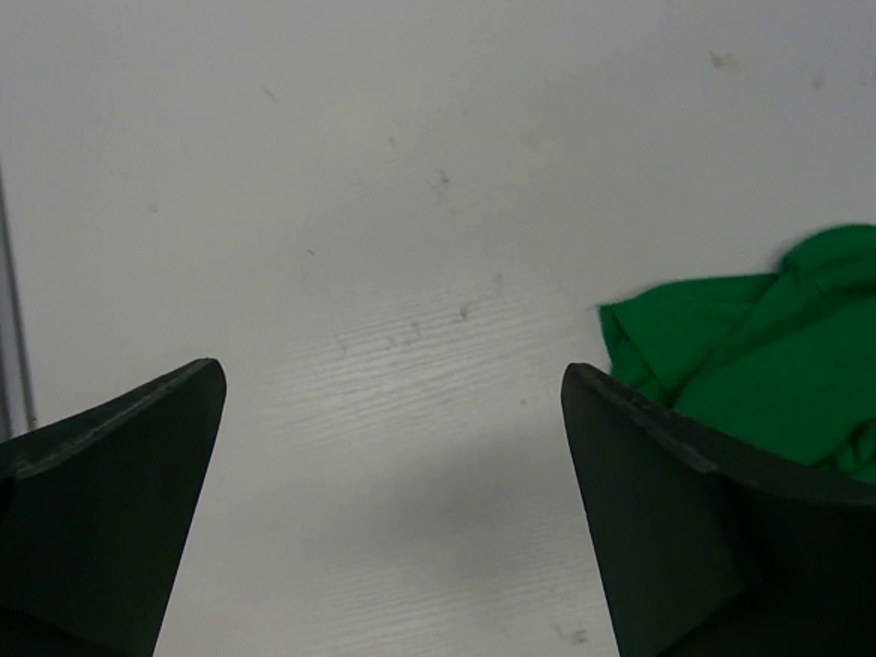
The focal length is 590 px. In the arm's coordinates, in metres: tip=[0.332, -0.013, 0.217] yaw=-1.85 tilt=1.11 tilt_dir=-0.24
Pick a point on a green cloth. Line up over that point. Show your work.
Green cloth: at (782, 360)
Going straight down, the gripper lands at: (429, 413)
Error right in the image ≈ 0.200 m
Error up in the image ≈ 0.029 m
Image right, in the arm's axes = (cos(yaw), sin(yaw)) = (cos(-1.85), sin(-1.85)) = (-0.276, -0.961)
Image up, in the arm's axes = (-sin(yaw), cos(yaw)) = (0.961, -0.276)
Move = error right × image right + error up × image up = 0.200 × (-0.276, -0.961) + 0.029 × (0.961, -0.276) = (-0.027, -0.200) m
New position = tip + move = (0.332, -0.013) + (-0.027, -0.200) = (0.305, -0.213) m
Distance to move = √((-0.027)² + (-0.200)²) = 0.202 m
Lined up to begin with (within 0.02 m)? 0.202 ≥ 0.02, so no
